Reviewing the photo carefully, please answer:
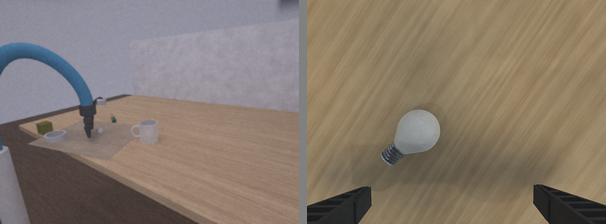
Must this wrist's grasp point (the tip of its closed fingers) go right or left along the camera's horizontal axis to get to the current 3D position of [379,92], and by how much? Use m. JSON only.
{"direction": "left", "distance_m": 0.051}

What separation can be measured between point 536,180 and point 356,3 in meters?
0.176

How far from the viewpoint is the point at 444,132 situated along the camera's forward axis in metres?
0.149

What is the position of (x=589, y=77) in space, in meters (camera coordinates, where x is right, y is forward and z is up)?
(0.095, 0.150, 0.025)

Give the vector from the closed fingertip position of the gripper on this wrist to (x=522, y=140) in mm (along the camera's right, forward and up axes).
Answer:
(50, 15, 34)

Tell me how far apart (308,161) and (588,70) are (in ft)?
0.683

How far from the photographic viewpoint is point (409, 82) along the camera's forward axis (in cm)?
14.5

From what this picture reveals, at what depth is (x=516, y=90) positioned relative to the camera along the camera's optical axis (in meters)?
0.148

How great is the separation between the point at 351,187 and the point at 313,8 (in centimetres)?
12.5

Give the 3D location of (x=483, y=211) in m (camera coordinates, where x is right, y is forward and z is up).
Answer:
(0.020, 0.154, -0.074)

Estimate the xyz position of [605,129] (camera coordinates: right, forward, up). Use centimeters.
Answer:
(11.0, 15.3, -1.3)

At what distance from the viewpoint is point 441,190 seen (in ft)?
0.498

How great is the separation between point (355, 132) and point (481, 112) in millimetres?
89

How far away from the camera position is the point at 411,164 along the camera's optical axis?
149 mm

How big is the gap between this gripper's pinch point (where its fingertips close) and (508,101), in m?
0.075

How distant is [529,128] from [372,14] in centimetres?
13.4

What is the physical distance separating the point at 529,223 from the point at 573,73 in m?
0.115

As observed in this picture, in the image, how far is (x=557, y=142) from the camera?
6.01 inches

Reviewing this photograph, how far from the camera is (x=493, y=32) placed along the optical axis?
0.145 metres

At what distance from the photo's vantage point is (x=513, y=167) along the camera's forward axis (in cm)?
15.3

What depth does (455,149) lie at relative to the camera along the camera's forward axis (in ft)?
0.492
